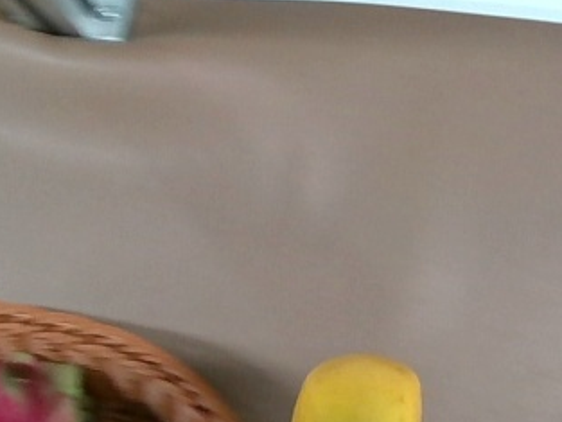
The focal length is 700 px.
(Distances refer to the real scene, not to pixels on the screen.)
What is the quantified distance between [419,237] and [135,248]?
18.0 cm

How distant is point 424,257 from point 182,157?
0.170 m

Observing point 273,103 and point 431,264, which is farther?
point 273,103

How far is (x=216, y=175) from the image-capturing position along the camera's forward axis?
0.463 meters

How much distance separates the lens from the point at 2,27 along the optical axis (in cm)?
50.9

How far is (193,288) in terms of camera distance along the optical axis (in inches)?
17.67

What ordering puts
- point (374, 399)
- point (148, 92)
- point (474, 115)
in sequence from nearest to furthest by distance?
1. point (374, 399)
2. point (474, 115)
3. point (148, 92)

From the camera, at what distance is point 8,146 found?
49.2cm

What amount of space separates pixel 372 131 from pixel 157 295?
0.171 m

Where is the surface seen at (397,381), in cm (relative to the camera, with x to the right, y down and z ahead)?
(2.8, 4.1, 16.3)

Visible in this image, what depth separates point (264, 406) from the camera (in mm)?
424

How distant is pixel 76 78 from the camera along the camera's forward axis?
1.620 ft

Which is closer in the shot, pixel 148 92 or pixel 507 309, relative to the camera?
pixel 507 309

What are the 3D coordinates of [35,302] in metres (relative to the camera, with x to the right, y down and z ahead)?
(-0.152, 0.058, 0.465)

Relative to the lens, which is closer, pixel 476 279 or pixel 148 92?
pixel 476 279

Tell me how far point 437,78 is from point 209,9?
16.2cm

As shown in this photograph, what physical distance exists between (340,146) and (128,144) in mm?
139

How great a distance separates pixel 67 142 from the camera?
485 mm

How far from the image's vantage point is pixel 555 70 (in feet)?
1.438

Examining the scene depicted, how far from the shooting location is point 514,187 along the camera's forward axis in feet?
1.398

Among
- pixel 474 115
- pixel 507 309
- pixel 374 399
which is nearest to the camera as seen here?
pixel 374 399

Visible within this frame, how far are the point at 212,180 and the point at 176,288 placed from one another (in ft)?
0.237

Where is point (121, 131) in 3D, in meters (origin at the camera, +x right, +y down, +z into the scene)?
(-0.102, -0.051, 0.480)
